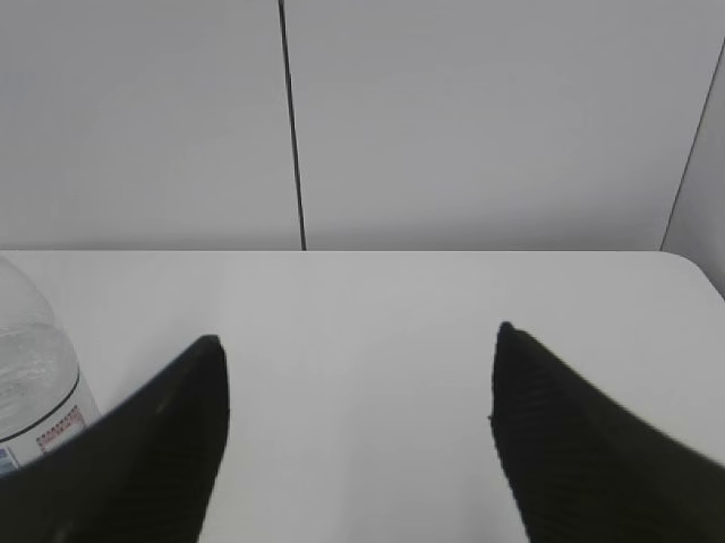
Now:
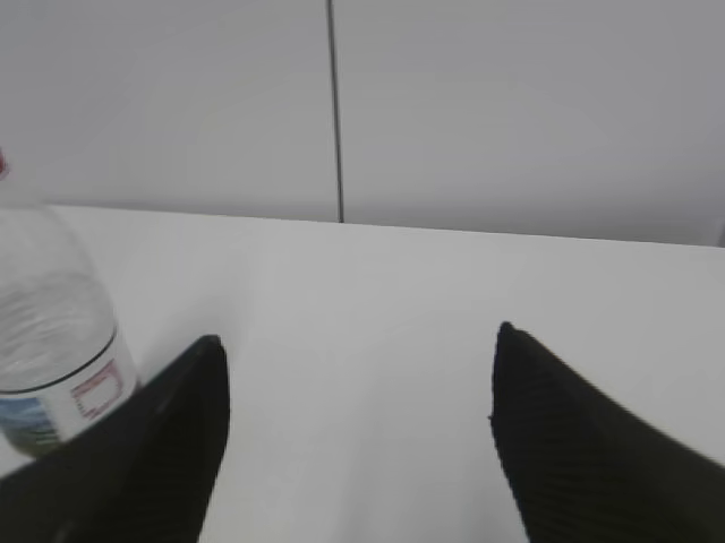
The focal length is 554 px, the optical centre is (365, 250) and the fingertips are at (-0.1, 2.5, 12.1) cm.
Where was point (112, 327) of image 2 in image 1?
[76, 373]
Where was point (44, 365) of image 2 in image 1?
[10, 416]
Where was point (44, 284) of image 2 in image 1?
[9, 335]
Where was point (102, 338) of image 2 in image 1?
[66, 385]
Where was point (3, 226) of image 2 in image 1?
out of view
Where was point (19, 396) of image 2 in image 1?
out of view
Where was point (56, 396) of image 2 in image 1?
[22, 446]
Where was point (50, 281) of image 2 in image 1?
[14, 332]
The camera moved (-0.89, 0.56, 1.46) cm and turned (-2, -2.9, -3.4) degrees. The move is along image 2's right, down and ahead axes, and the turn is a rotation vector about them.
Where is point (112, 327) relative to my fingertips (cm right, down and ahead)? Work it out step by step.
In image 1: (76, 373)
Lens distortion: small
With the camera's turn undone = (76, 373) rotated by (2, 2.9, 3.4) degrees = (107, 334)
Shift in y = 334 - 327 = 7 px, too small to triangulate
Estimated depth ≈ 25.5 cm
Right of the camera ≈ -11.5 cm
Down from the camera ≈ 3.5 cm
From the fingertips = (right, down, depth) - fingertips = (-11.5, 3.5, 25.5) - (-0.1, 2.5, 12.1) = (-11.4, 1.0, 13.4) cm
Would closing now pinch that exact spot? no
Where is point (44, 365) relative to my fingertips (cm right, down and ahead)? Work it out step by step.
In image 1: (10, 416)
Lens distortion: small
With the camera's turn undone = (10, 416) rotated by (2, 2.9, 3.4) degrees = (43, 371)
Shift in y = 371 - 365 = 6 px, too small to triangulate
Estimated depth ≈ 22.9 cm
Right of the camera ≈ -13.1 cm
Down from the camera ≈ 4.7 cm
From the fingertips = (right, down, depth) - fingertips = (-13.1, 4.7, 22.9) - (-0.1, 2.5, 12.1) = (-13.0, 2.2, 10.8) cm
Would closing now pinch that exact spot? no
